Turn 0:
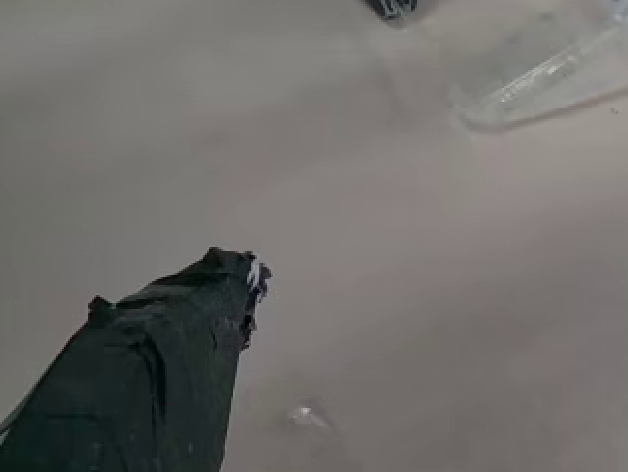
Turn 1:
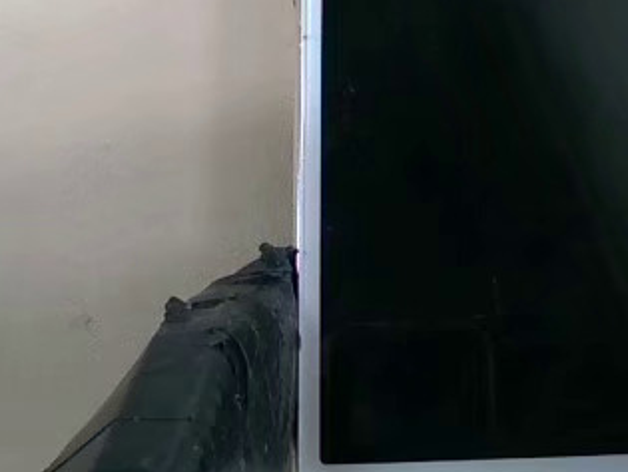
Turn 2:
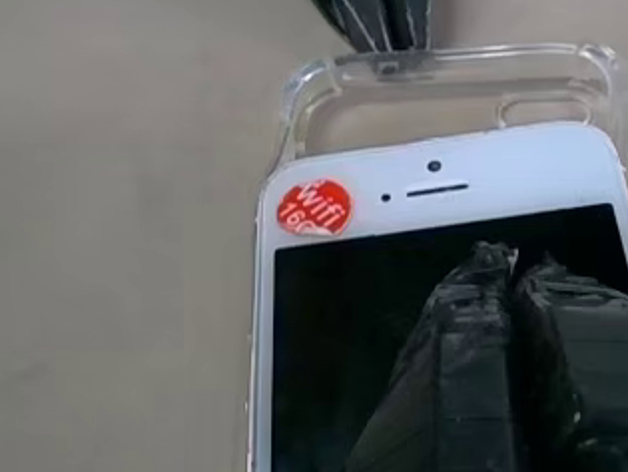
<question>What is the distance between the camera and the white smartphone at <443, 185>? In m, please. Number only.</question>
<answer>0.122</answer>
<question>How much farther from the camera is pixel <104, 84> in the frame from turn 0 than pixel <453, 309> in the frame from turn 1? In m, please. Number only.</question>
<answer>0.156</answer>
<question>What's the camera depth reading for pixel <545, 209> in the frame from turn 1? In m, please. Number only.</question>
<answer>0.097</answer>
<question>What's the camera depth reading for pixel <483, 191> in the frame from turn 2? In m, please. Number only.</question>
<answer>0.120</answer>
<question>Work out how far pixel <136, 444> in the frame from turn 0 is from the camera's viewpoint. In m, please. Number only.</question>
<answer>0.072</answer>
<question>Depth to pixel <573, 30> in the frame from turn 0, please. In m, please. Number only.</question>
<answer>0.243</answer>
